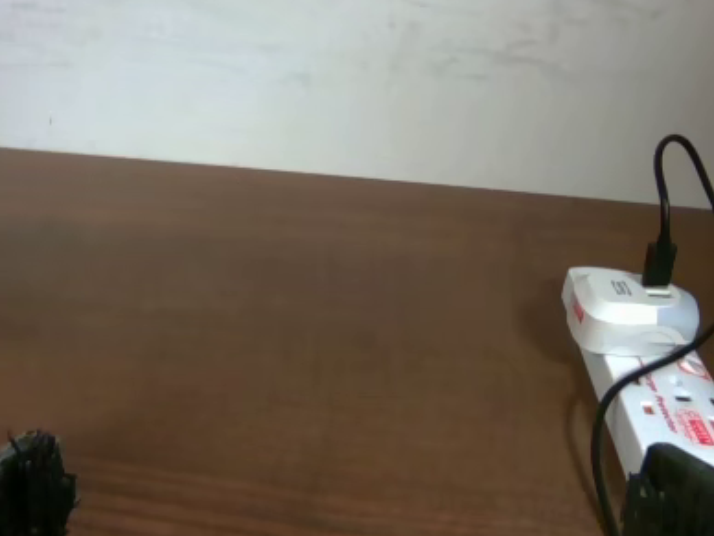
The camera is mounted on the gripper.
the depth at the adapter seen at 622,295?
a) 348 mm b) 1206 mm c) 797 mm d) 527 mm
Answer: a
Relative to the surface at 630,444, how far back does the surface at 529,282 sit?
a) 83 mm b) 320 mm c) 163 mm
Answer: c
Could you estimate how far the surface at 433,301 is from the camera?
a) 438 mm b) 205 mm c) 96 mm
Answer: a
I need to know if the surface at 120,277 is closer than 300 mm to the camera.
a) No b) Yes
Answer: a
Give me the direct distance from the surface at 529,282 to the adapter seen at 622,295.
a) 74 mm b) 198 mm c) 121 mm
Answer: c
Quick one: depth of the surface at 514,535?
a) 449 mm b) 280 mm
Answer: b
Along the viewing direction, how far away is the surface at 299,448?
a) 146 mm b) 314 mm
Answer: b
